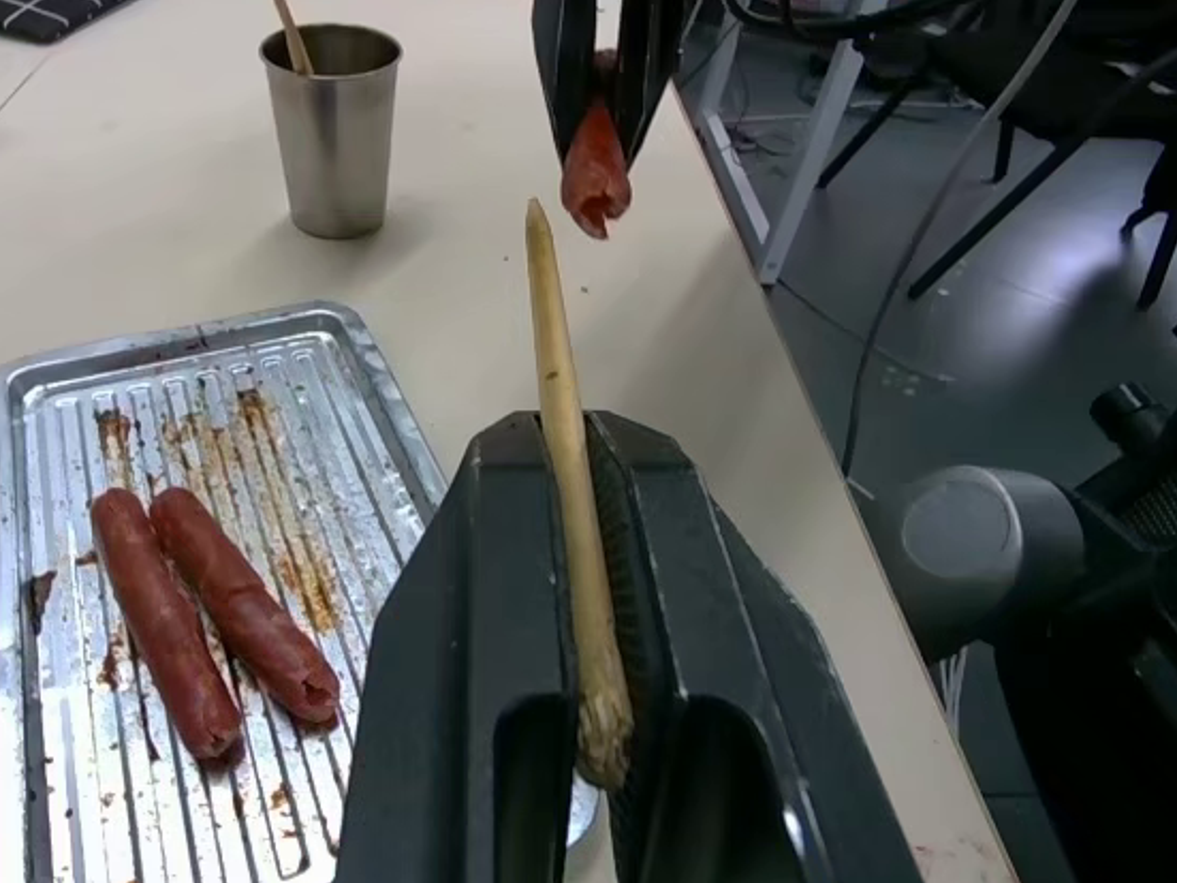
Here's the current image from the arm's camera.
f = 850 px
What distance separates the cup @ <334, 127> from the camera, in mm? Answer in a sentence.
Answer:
Seen from the camera, the cup @ <334, 127> lies at a depth of 374 mm.
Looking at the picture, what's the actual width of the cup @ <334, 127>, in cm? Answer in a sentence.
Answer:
The width across the cup @ <334, 127> works out to 5.0 cm.
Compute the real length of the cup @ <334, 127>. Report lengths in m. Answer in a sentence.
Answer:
The longest visible dimension of the cup @ <334, 127> is 0.098 m.
